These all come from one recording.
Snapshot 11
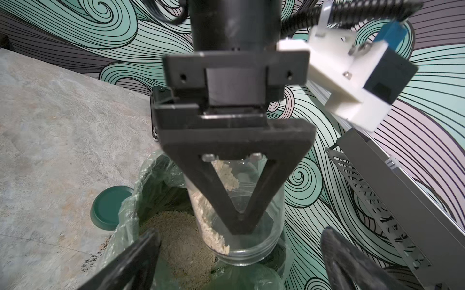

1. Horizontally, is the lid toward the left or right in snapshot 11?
Left.
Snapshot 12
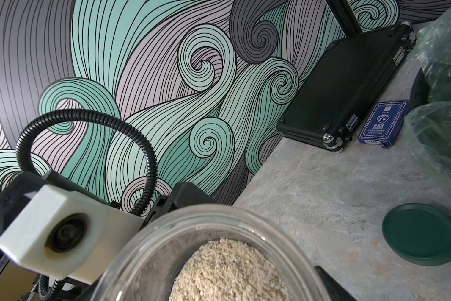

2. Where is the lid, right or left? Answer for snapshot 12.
Right.
